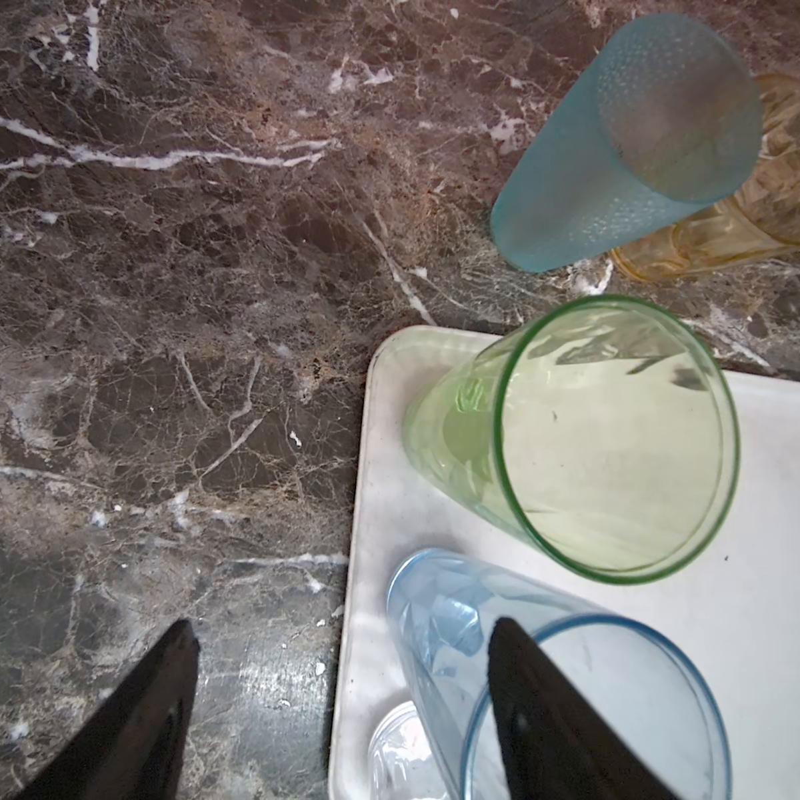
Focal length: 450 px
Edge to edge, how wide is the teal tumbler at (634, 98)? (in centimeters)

Approximately 7.1 centimeters.

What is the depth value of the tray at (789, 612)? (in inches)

Estimated at 11.7 inches.

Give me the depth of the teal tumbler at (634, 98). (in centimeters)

I'd say 18.6 centimeters.

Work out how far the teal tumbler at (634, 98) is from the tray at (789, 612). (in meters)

My estimate is 0.326 meters.

